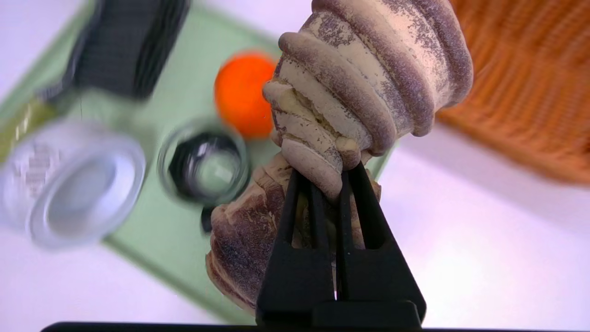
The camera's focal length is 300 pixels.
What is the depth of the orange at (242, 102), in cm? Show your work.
Actual size ≈ 7.2 cm
Opposite edges: (241, 135), (246, 51)
Size in the image = √((246 - 241)² + (135 - 51)²) = 84 px
Depth = focal length × actual size / size in the image = 300 × 7.2 / 84 = 25.7 cm
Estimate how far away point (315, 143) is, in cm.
9.6
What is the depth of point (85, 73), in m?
0.288
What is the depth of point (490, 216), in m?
0.291
